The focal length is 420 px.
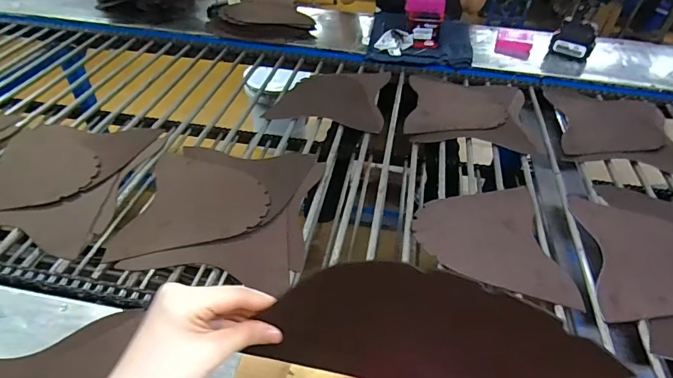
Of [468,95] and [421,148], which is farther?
[468,95]

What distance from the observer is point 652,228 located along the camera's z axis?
72.4cm

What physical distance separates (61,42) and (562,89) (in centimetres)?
138.2

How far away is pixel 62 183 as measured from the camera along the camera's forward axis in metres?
0.754

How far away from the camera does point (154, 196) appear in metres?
0.732

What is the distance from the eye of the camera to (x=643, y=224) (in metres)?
0.725

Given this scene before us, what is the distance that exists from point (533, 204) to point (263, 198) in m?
0.493

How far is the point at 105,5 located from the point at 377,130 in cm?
96.3

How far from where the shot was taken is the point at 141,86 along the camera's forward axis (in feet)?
3.408

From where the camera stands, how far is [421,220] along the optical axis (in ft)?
2.403

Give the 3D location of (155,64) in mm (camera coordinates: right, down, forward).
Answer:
(-486, -335, 1121)

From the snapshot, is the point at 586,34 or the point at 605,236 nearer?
the point at 605,236

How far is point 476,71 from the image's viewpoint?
3.655ft

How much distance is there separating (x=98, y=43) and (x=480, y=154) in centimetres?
109.6

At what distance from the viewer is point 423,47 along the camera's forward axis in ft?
3.820

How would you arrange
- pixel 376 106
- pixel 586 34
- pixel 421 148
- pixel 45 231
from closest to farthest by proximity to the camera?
1. pixel 45 231
2. pixel 421 148
3. pixel 376 106
4. pixel 586 34

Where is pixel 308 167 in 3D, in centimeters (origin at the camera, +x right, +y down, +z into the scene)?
(-5.6, -4.2, 82.3)

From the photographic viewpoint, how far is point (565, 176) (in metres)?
0.823

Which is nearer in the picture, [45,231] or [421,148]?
[45,231]

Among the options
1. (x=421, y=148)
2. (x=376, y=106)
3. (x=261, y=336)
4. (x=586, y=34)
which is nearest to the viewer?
(x=261, y=336)

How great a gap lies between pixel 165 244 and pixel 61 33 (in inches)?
36.83

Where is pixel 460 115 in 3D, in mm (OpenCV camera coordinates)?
(286, -169, 956)

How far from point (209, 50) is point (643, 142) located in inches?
42.85
